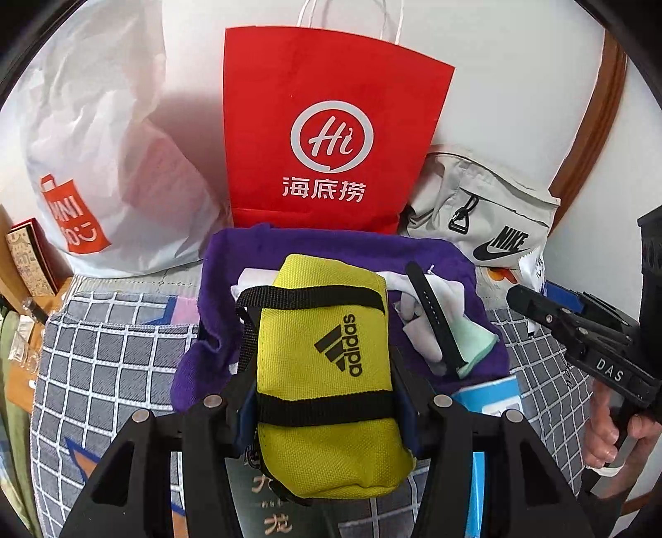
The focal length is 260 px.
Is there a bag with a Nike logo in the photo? Yes, a pale bag on the right has a Nike logo.
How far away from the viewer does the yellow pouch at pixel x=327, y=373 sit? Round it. 9 centimetres
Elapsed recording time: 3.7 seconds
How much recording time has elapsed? 3.7 seconds
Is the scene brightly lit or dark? The scene is brightly lit, and the main objects are easy to see.
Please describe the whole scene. A yellow Adidas item with black straps is held in front of a purple cloth and some pale fabric, with black gripper parts in the foreground. Behind it are a white plastic bag, a red paper bag with white lettering and a pale Nike bag against a white wall. A grid-patterned cloth covers the surface below, and a person's hand is visible on the right.
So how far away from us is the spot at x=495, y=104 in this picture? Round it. 28 centimetres
